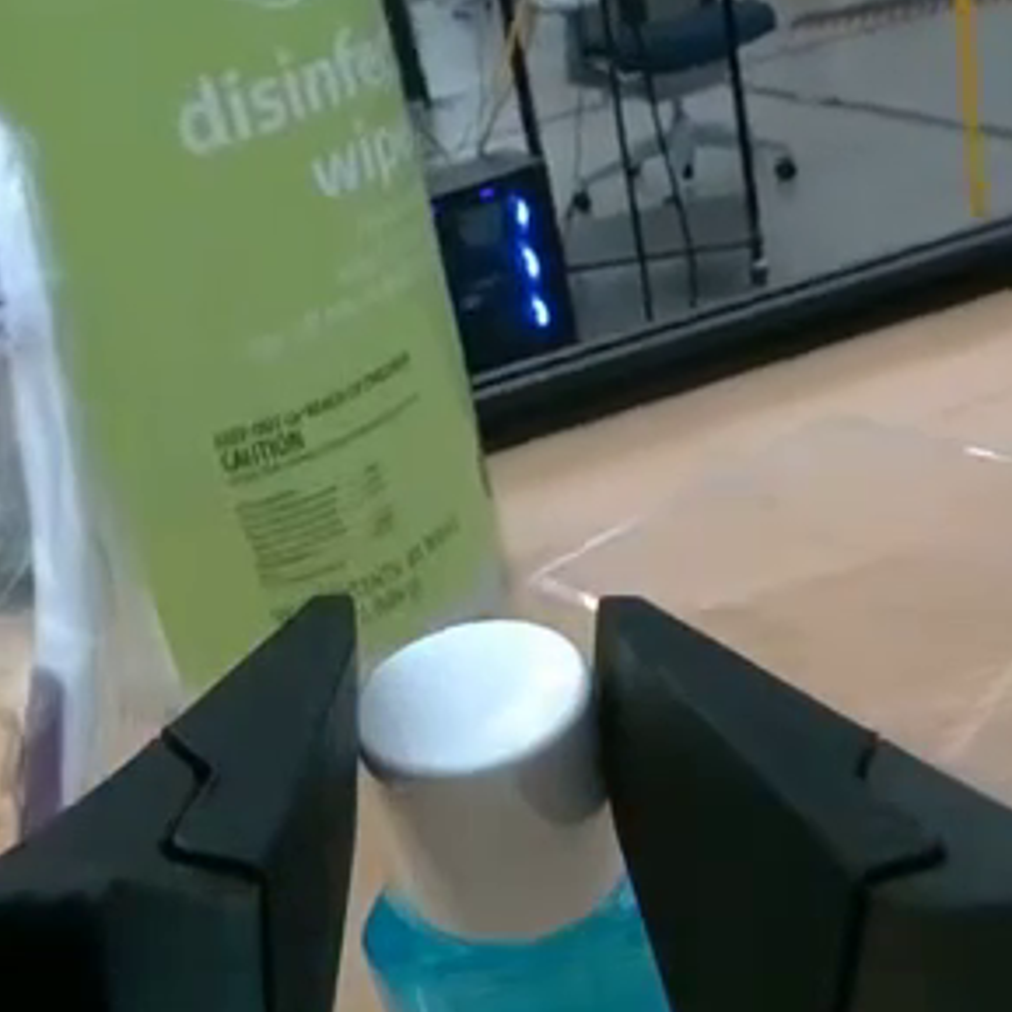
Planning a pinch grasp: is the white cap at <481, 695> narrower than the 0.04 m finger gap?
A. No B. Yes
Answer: B
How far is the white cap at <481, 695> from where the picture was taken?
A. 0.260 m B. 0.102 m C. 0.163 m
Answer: B
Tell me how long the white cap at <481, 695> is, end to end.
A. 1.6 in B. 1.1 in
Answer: B
